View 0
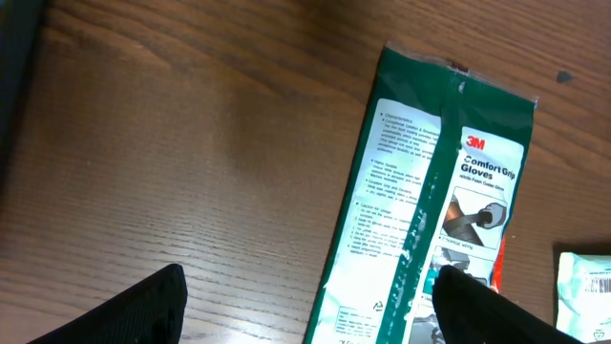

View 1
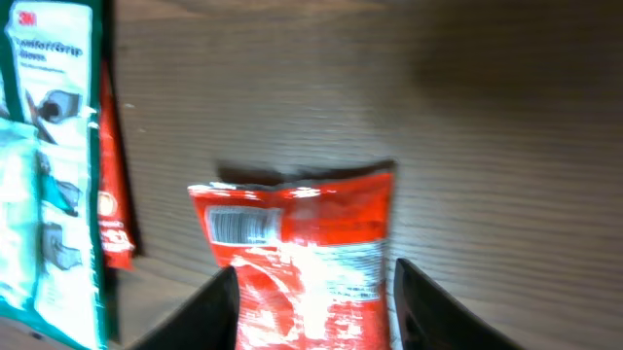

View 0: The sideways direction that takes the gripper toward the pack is right.
